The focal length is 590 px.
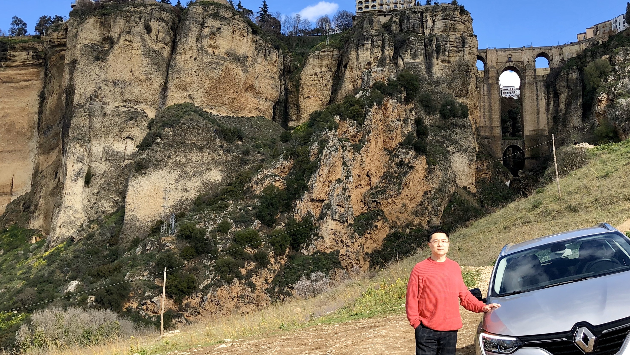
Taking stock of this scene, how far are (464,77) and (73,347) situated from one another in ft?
126

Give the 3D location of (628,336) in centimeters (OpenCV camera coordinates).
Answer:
(233, 118, 424)

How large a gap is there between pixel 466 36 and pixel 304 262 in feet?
79.9

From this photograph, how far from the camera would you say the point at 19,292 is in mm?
33001

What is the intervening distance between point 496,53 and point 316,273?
3389cm

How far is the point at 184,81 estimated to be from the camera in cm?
4290

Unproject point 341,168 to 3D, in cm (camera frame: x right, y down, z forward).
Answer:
(156, -52, 3484)

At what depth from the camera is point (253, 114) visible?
44.7 m

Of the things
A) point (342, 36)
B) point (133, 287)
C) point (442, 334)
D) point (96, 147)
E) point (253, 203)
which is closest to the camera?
point (442, 334)

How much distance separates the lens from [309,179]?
3455cm

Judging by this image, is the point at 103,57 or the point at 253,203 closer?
the point at 253,203

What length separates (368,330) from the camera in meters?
10.4

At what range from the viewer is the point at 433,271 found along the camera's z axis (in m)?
4.90

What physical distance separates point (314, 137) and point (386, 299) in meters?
23.8

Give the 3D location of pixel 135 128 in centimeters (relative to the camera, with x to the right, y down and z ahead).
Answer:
(-1274, -350, 4237)

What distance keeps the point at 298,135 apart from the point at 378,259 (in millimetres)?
12365

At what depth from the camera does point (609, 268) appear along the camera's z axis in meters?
5.34

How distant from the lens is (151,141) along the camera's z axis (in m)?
39.9

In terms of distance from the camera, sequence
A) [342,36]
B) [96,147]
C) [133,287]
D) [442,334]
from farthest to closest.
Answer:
[342,36] → [96,147] → [133,287] → [442,334]

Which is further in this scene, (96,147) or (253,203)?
(96,147)

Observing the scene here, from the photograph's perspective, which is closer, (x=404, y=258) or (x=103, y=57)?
(x=404, y=258)

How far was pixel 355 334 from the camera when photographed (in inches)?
402

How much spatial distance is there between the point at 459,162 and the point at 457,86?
271 inches
